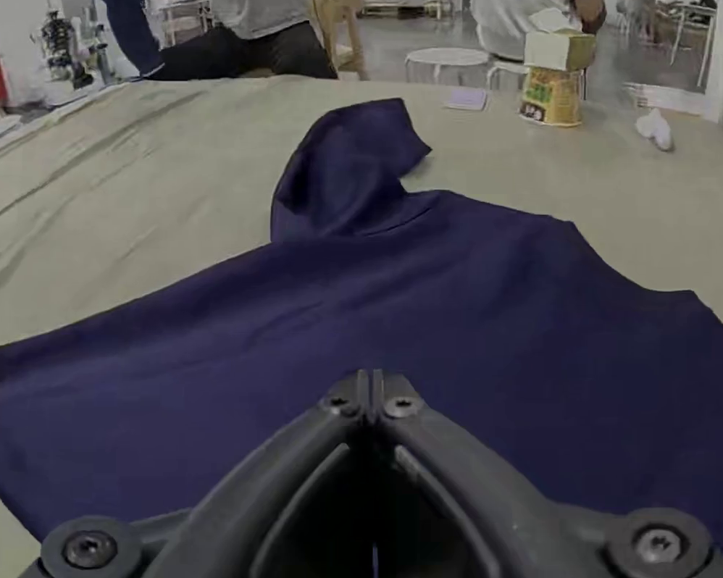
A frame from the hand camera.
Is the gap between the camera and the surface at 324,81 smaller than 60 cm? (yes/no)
No.
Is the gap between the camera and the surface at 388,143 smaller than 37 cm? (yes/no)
No.
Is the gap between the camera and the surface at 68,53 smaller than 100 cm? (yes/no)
No.
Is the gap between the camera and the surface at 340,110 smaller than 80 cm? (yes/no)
Yes.
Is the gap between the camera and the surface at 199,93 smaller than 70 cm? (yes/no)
No.
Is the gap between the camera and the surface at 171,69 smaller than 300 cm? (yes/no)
Yes.
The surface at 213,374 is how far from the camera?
~28.9 cm.
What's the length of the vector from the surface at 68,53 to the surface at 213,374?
~407.6 cm.
